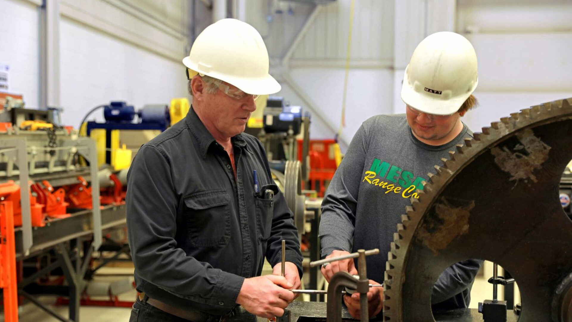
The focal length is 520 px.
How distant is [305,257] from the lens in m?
4.67

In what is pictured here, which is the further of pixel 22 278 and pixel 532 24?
pixel 532 24

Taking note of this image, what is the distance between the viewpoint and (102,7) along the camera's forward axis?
6164mm

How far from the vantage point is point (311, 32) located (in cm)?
955

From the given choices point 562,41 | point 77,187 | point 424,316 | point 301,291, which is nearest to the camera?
point 424,316

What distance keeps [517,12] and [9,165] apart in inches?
324

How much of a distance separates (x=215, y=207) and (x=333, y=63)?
8579mm

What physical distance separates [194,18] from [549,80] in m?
6.11

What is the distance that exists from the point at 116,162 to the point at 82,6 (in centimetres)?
255

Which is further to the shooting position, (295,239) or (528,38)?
(528,38)

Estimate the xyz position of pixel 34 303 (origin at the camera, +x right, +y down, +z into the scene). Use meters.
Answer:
(-1.71, 0.97, 3.56)

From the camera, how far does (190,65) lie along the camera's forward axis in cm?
129

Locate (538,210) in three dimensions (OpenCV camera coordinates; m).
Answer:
(0.44, 0.09, 0.90)

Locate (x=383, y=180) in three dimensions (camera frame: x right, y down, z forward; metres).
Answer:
(0.27, 0.05, 1.44)

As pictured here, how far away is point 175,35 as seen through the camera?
28.0 ft

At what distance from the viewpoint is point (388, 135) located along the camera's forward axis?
4.87 feet

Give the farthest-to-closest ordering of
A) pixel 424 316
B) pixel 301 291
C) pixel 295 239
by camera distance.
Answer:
pixel 295 239
pixel 301 291
pixel 424 316

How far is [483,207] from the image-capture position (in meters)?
0.90

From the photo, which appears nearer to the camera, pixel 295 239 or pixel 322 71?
pixel 295 239

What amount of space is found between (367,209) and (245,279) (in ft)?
1.46

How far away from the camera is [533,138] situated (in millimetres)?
856

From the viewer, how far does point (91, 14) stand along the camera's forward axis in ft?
19.4

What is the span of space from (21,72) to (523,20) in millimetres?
7589
